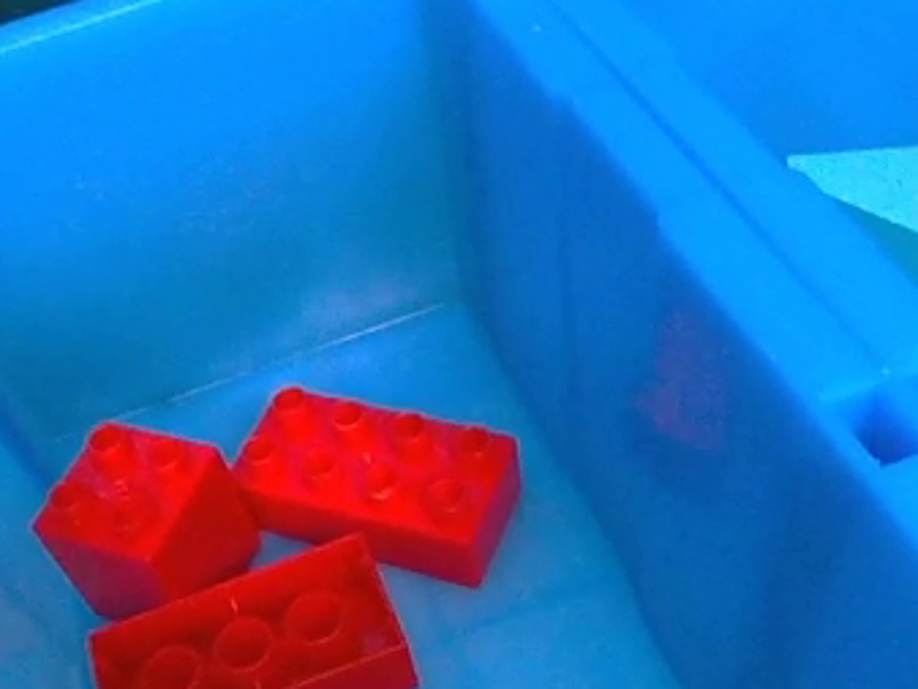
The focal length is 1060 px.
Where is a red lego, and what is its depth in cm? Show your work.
Position in the image: (429, 488)
Endpoints: (245, 441), (507, 515)
Size in the image = √((507 - 245)² + (515 - 441)²) = 272 px
True size ≈ 6.5 cm
Distance = focal length × true size / size in the image = 1060 × 6.5 / 272 = 25.3 cm
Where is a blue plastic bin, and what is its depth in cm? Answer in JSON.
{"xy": [434, 151], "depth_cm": 26.2}
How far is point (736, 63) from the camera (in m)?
0.270
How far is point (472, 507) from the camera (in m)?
0.239
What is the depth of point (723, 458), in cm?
16.5
